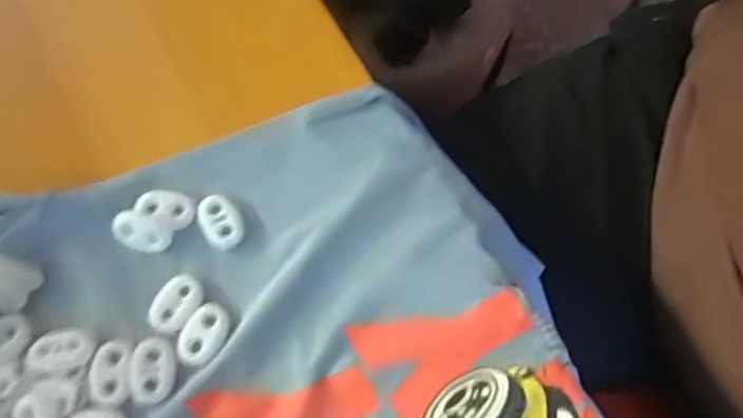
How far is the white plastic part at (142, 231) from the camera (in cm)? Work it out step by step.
Edge pixels: (111, 223), (171, 240)
Actual span: about 2.4 cm
Apparent span = sqrt((171 - 111)^2 + (240 - 223)^2) = 62 px
Focal length: about 640 px
Depth = focal length * actual span / apparent span = 640 * 2.4 / 62 = 24.8 cm
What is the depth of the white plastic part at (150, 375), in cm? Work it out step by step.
Edge pixels: (152, 336), (152, 404)
Actual span: about 2.4 cm
Apparent span = 404 - 336 = 68 px
Depth = focal length * actual span / apparent span = 640 * 2.4 / 68 = 22.6 cm
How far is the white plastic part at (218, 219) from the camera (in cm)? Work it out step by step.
Edge pixels: (221, 194), (221, 250)
Actual span: about 2.2 cm
Apparent span = 250 - 194 = 56 px
Depth = focal length * actual span / apparent span = 640 * 2.2 / 56 = 25.1 cm
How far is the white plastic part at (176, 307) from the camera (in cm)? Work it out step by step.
Edge pixels: (197, 279), (154, 329)
Actual span: about 2.5 cm
Apparent span = sqrt((197 - 154)^2 + (329 - 279)^2) = 66 px
Depth = focal length * actual span / apparent span = 640 * 2.5 / 66 = 24.2 cm
